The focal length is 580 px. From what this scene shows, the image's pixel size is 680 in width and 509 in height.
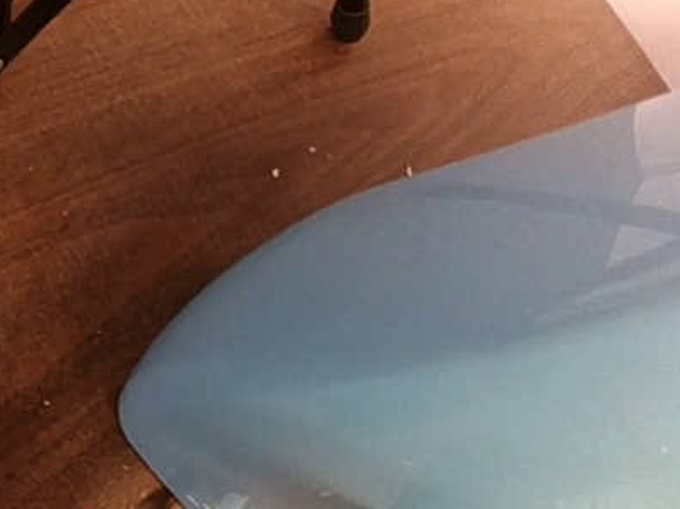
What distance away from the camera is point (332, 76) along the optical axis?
25.1 centimetres

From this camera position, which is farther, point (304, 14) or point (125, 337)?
point (304, 14)

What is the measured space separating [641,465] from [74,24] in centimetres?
22.3

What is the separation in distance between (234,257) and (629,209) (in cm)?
14.6

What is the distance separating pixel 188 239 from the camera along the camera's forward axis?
7.41 inches

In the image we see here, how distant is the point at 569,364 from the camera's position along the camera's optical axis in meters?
0.066

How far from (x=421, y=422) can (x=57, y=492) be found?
11.6 cm

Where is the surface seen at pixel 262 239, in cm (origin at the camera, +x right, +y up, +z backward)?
(-2.8, 0.5, -20.3)

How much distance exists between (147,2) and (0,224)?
115 millimetres

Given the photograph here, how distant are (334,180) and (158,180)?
7.2 cm

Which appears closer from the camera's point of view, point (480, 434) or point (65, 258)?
point (480, 434)

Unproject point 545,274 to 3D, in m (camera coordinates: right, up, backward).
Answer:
(0.026, -0.002, -0.071)

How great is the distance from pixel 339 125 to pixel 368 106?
22 mm

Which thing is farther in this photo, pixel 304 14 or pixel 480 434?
pixel 304 14

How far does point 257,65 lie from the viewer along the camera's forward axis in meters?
0.231

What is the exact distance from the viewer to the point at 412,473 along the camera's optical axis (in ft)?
0.286

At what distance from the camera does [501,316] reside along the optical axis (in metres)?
0.071

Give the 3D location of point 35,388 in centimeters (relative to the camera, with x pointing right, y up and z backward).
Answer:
(-8.7, -3.9, -14.6)

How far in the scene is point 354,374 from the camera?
3.33 inches

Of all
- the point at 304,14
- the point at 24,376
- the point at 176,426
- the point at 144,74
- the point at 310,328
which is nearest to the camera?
the point at 310,328

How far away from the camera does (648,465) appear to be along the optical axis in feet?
0.217

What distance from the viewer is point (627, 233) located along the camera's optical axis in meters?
0.067

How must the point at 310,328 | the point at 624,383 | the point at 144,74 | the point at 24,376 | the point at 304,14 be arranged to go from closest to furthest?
the point at 624,383 → the point at 310,328 → the point at 24,376 → the point at 144,74 → the point at 304,14
